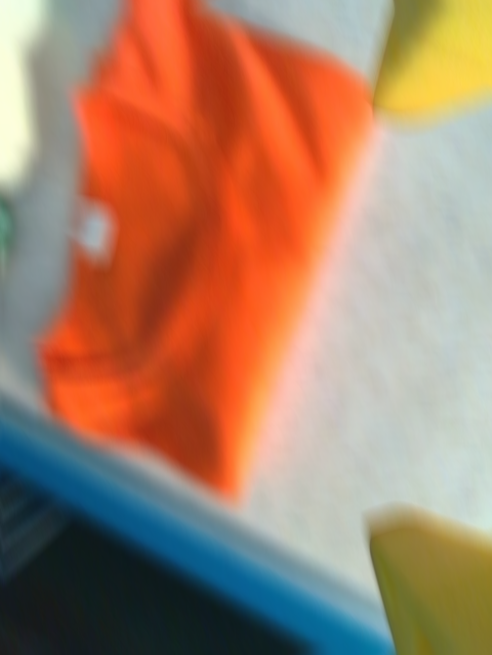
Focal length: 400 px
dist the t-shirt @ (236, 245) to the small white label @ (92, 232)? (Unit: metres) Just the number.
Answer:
0.085
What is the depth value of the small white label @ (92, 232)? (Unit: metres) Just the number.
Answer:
0.229
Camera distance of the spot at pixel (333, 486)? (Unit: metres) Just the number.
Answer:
0.252
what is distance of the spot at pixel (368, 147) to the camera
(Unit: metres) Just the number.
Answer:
0.214
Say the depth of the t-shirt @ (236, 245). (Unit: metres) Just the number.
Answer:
0.214
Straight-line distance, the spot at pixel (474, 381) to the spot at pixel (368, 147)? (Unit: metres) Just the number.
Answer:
0.142
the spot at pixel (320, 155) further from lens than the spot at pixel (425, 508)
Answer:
no
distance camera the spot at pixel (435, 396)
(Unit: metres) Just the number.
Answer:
0.228
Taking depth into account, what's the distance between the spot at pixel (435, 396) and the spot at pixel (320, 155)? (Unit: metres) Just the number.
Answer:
0.148
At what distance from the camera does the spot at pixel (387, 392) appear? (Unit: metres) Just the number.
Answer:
0.234
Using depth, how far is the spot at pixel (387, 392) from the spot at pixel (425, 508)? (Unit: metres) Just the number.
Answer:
0.076
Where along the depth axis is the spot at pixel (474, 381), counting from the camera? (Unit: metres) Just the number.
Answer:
0.222
